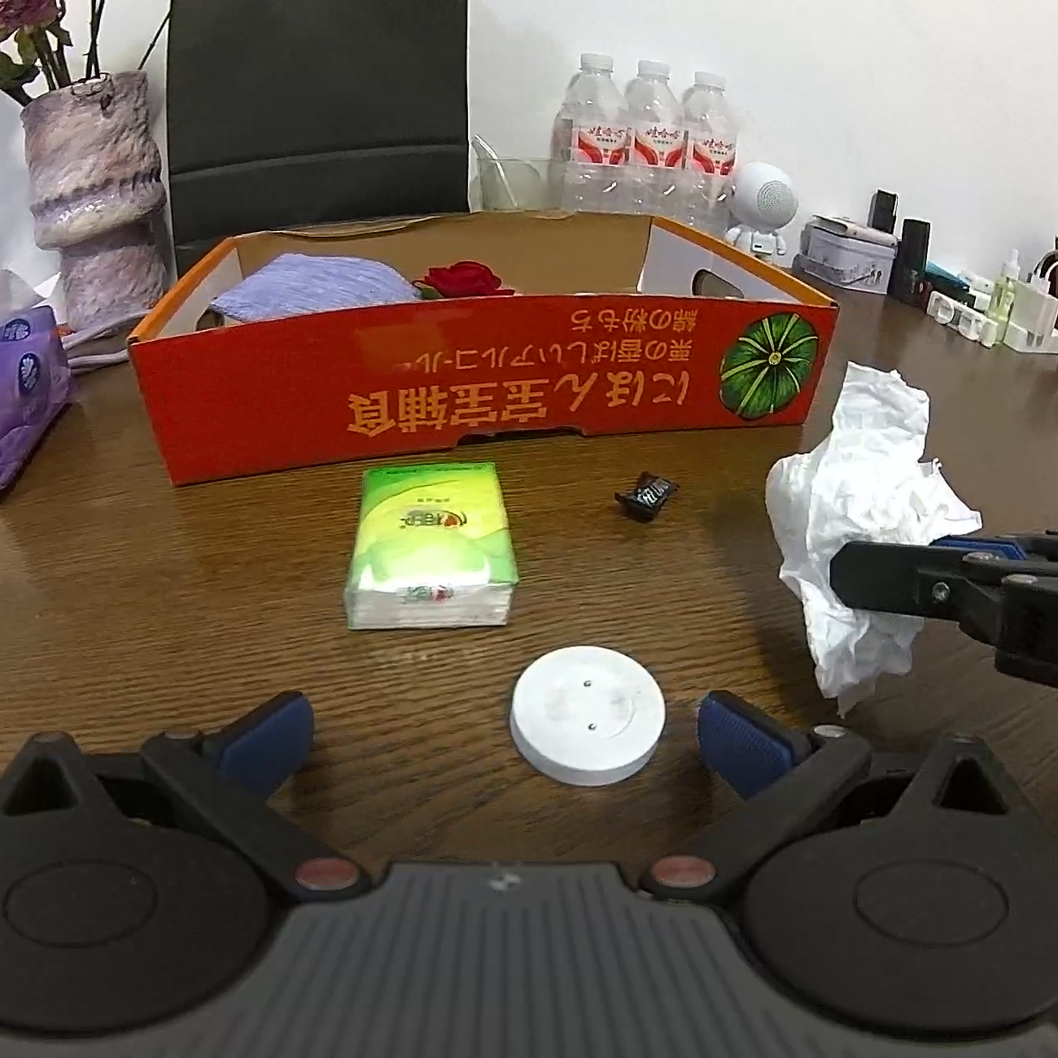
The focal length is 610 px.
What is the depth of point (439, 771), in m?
0.15
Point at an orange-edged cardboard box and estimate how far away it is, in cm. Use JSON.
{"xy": [635, 321], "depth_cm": 24.3}
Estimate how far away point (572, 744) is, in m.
0.15
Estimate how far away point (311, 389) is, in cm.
23.3
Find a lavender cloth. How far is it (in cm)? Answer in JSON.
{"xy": [296, 284], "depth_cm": 25.6}
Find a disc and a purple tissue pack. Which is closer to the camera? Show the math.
Disc: pixel (585, 706), depth: about 15.6 cm
Purple tissue pack: pixel (6, 373), depth: about 23.8 cm
Compare the depths: 15.6 < 23.8
Answer: disc
